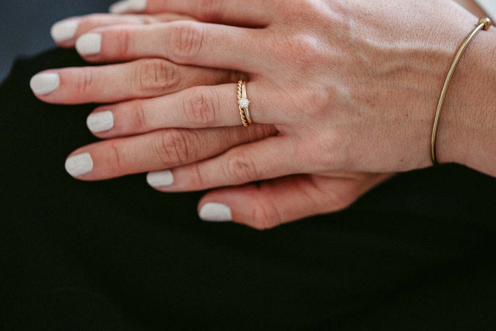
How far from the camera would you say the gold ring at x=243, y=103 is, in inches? 8.2 in or so.
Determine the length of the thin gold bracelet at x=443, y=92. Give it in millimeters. Maybe 61 mm.
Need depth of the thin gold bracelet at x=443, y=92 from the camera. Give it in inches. The depth is 8.1 in.
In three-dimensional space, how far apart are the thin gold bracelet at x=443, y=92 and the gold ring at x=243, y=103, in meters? I'd say 0.078 m.
